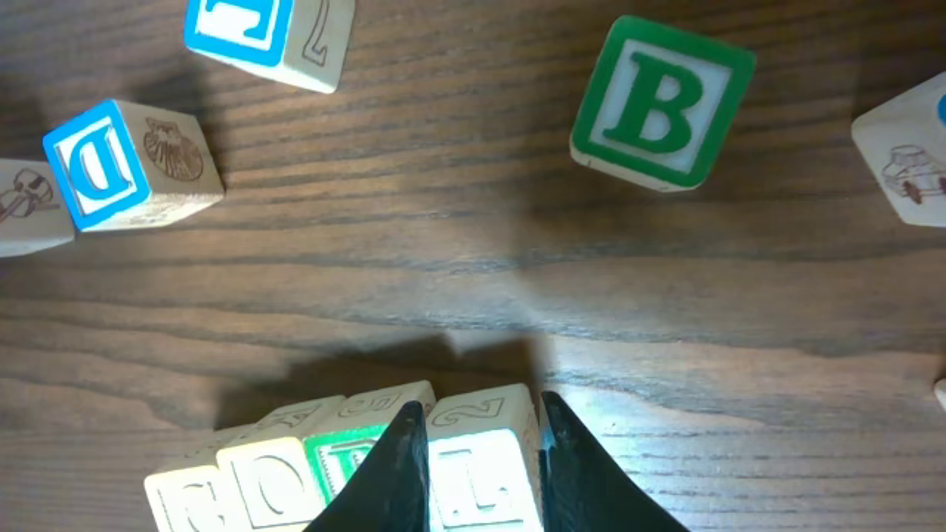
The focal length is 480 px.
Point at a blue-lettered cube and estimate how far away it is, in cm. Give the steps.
Pixel: (277, 37)
Edge pixels: (188, 46), (346, 46)
Apparent size = 346 - 188 = 158 px
Actual size ~ 4.2 cm
Depth = focal length * actual size / apparent size = 480 * 4.2 / 158 = 12.8 cm
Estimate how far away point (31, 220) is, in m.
0.166
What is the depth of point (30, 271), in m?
0.187
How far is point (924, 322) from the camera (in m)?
0.122
